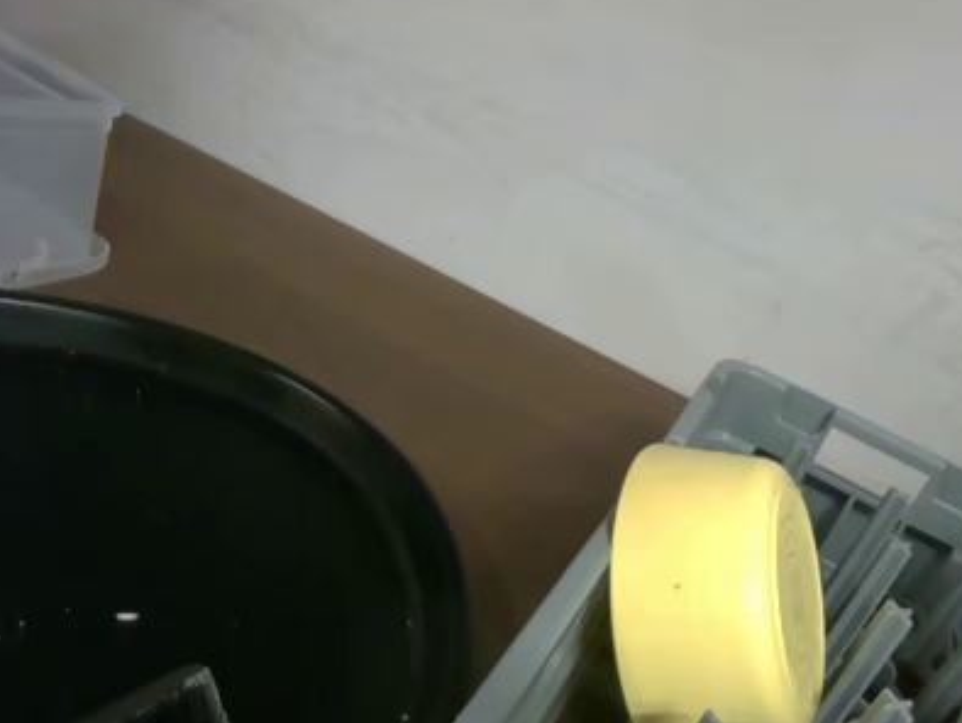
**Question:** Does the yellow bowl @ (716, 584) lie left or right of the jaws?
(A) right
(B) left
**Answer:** A

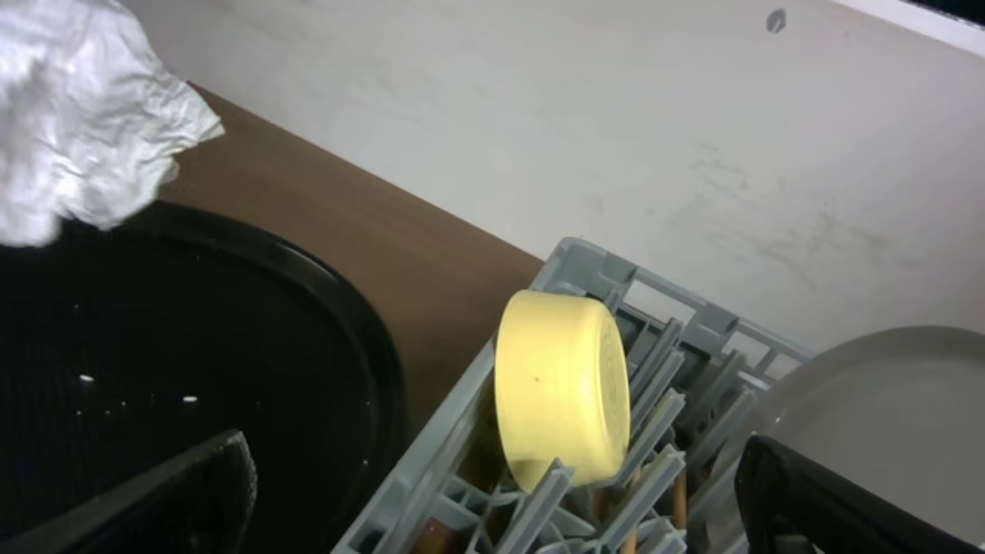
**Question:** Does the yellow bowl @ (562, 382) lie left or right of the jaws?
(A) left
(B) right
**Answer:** B

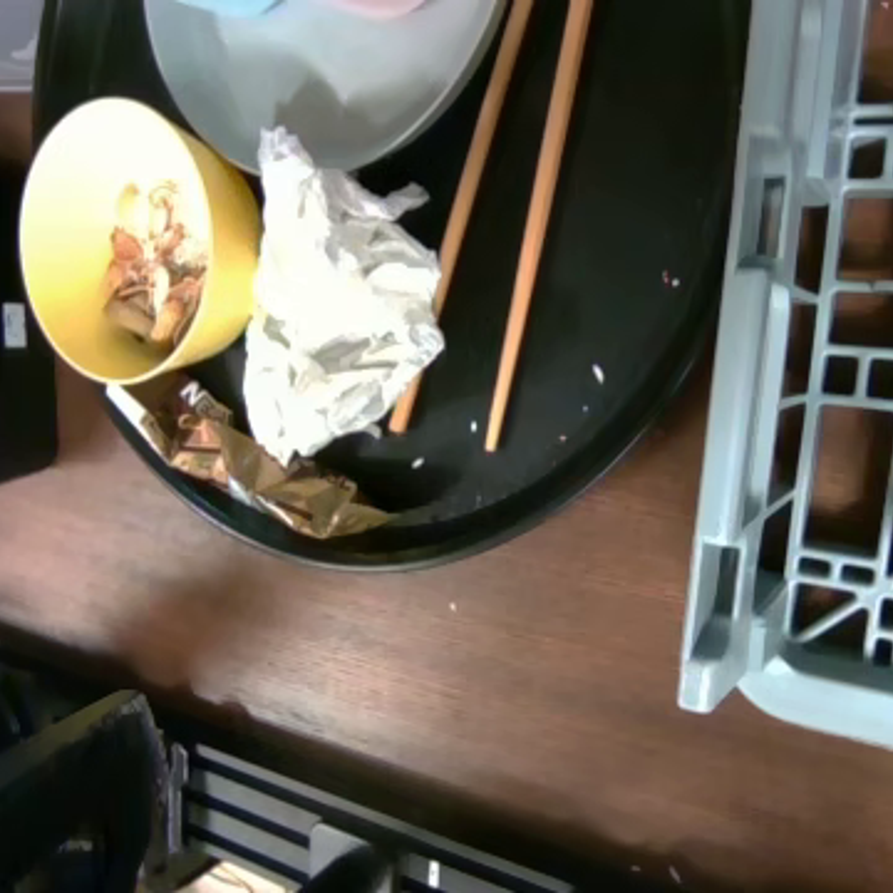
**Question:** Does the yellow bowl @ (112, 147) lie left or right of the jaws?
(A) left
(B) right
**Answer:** A

